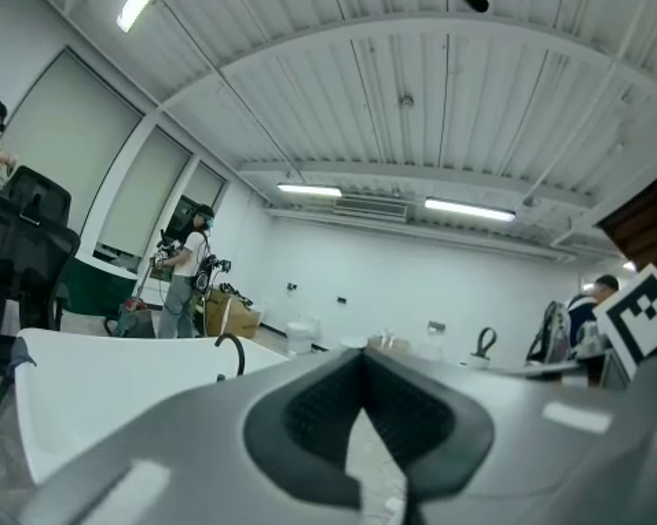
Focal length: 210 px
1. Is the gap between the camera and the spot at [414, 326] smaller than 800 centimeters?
yes
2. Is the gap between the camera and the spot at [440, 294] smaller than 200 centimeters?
no
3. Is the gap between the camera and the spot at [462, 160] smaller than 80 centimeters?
no
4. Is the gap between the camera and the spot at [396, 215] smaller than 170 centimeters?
no
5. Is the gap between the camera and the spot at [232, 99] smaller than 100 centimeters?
no
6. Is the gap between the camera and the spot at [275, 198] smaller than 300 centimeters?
no
